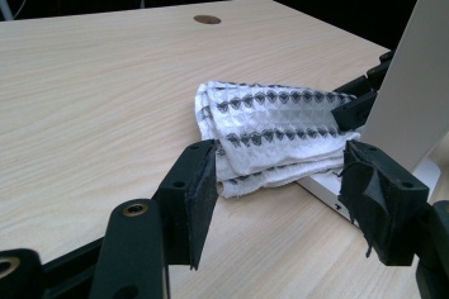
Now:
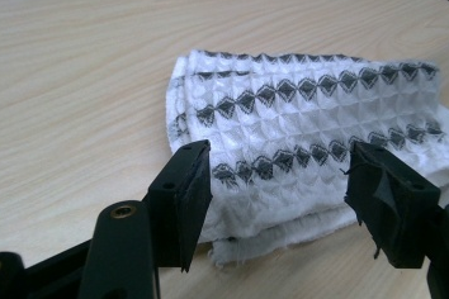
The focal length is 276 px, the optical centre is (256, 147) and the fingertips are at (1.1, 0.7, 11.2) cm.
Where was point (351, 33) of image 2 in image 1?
[298, 72]
